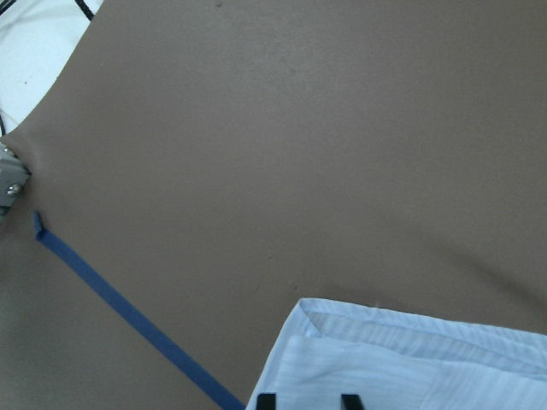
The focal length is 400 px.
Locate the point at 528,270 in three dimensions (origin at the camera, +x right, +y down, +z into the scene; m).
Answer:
(0.118, 0.031, 0.183)

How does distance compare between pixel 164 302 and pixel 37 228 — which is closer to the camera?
pixel 164 302

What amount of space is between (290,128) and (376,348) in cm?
12.5

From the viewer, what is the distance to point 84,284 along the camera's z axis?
24.9 centimetres

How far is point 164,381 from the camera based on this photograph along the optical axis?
22.8cm

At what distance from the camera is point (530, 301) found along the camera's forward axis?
7.16 inches

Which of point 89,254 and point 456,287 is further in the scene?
point 89,254

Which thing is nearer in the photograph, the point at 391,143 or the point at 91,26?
the point at 391,143

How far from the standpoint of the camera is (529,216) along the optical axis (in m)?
0.19

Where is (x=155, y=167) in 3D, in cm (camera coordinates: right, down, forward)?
(-7.4, -2.2, 24.3)

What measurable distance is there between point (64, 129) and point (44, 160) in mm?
25

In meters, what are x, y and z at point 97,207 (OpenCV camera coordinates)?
(-0.113, 0.002, 0.252)

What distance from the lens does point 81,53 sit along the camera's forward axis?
0.27 metres

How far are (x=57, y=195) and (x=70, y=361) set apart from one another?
10.6 centimetres

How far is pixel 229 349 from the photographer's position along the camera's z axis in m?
0.22

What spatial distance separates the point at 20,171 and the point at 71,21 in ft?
0.74

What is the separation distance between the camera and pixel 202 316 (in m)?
0.23

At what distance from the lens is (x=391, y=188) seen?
8.05 inches

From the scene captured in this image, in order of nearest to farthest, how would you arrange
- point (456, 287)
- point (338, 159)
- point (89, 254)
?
point (456, 287)
point (338, 159)
point (89, 254)

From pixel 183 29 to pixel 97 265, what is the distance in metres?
0.16

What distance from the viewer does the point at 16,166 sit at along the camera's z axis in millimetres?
253

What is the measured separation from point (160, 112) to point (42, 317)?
153 millimetres

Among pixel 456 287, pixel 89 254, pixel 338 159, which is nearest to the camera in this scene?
pixel 456 287
